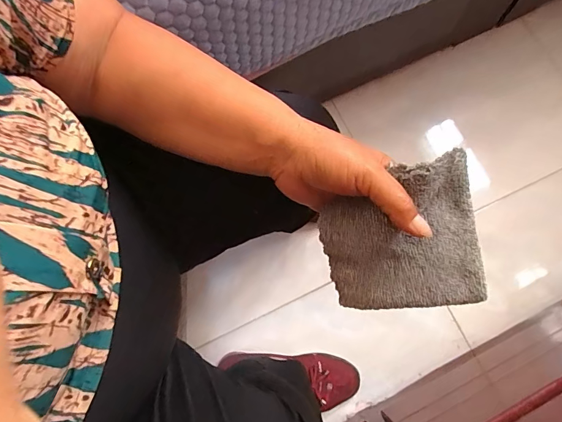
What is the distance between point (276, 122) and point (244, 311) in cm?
47.7

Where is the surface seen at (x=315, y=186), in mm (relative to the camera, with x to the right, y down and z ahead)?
(26, -19, 278)

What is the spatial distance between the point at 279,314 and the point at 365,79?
19.26 inches

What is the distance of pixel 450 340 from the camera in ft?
2.138

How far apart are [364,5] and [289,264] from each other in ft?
1.453

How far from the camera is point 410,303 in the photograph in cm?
28.9

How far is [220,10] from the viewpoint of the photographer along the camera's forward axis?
1.242ft

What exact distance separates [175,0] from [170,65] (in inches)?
4.59

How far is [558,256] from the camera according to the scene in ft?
2.243

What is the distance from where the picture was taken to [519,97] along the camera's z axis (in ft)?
2.448

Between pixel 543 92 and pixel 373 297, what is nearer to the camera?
pixel 373 297

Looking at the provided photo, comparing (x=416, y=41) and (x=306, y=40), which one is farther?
(x=416, y=41)

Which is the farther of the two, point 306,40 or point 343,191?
point 306,40

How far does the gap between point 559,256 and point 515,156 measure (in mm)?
210

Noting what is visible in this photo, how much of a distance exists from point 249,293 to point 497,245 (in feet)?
1.582

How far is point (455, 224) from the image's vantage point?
0.278 m

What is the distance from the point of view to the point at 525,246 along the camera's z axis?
0.695 meters

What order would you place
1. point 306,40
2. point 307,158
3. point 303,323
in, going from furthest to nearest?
point 303,323 → point 306,40 → point 307,158

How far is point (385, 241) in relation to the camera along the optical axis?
284 mm

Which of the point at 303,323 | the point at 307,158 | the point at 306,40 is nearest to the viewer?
the point at 307,158

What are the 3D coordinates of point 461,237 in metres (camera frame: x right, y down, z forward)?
(0.137, 0.020, 0.276)

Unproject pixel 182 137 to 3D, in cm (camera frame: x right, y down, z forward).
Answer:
(-7.7, -5.7, 29.3)

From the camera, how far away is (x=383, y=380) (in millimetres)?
638
